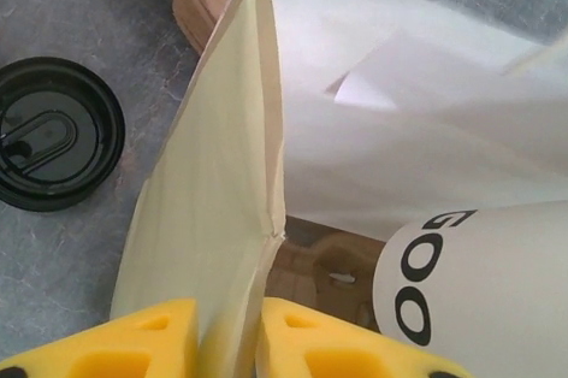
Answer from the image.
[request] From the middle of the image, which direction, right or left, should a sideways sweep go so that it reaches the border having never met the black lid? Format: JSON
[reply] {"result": "right"}
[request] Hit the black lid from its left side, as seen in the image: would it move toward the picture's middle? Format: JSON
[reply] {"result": "yes"}
